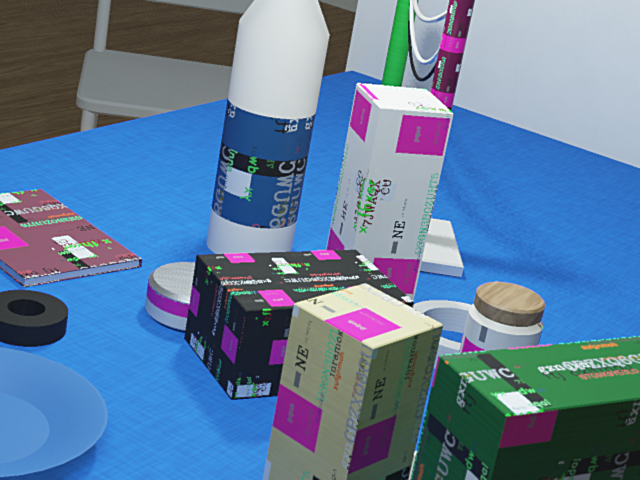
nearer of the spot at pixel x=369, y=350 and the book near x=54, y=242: spot at pixel x=369, y=350
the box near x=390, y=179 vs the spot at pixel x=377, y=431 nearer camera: spot at pixel x=377, y=431
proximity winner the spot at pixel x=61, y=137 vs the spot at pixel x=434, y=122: spot at pixel x=434, y=122
